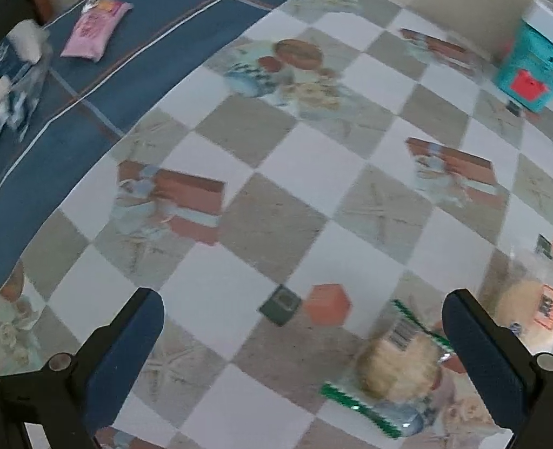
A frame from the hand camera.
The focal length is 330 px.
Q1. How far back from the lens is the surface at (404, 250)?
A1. Roughly 0.233 m.

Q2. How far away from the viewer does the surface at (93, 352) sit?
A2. I'd say 0.073 m.

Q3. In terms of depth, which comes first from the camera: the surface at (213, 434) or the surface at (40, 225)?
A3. the surface at (213, 434)

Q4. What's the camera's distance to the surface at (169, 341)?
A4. 0.204 m or so.

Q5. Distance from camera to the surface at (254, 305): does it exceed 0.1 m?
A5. yes

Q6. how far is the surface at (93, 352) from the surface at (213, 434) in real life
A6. Roughly 0.151 m.

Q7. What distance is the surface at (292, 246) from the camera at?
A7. It's roughly 0.232 m from the lens.

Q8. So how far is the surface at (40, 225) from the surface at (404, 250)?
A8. That's roughly 0.290 m.

